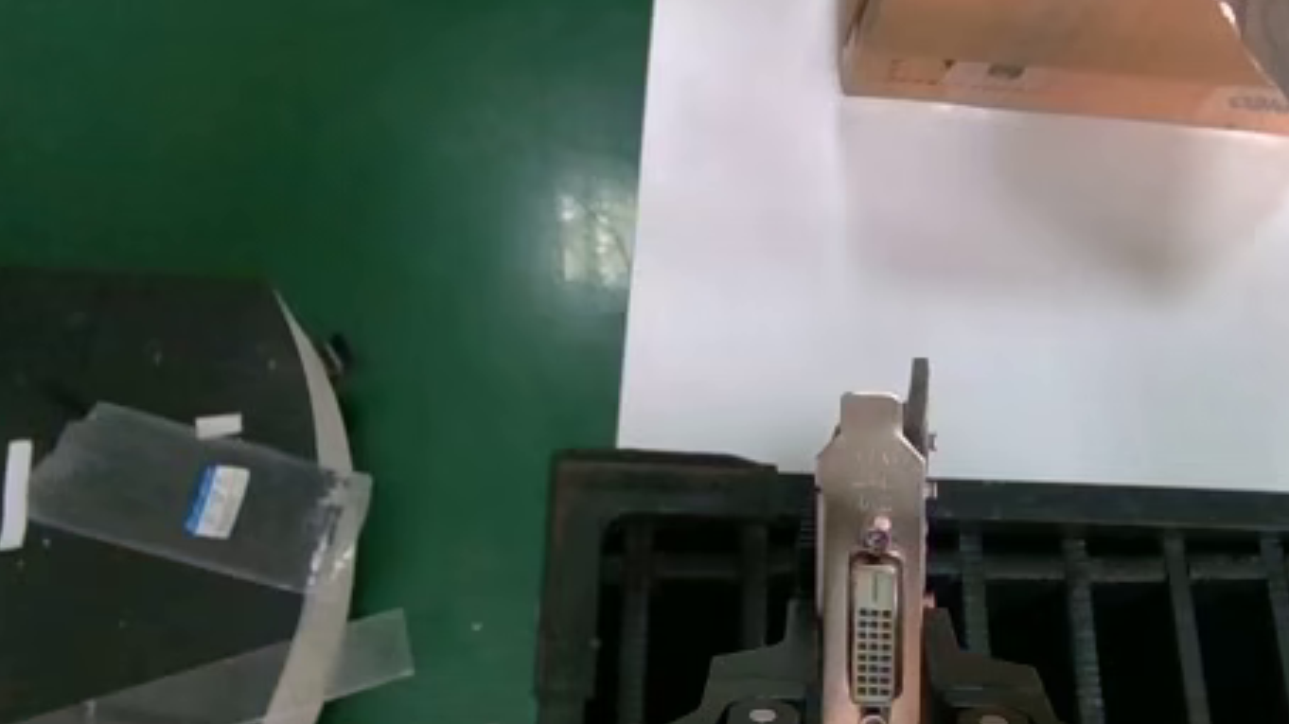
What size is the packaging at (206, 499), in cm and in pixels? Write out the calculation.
True size ≈ 25.3 cm
Edges: (49, 456), (356, 541)
Apparent size = √((356 − 49)² + (541 − 456)²) = 319 px
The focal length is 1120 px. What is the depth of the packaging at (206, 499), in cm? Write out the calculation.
Distance = focal length × true size / apparent size = 1120 × 25.3 / 319 = 88.8 cm
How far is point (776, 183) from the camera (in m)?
0.601
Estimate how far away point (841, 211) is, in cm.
60.1
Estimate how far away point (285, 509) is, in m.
0.899
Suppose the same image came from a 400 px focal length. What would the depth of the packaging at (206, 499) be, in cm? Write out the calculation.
Distance = focal length × true size / apparent size = 400 × 25.3 / 319 = 31.7 cm
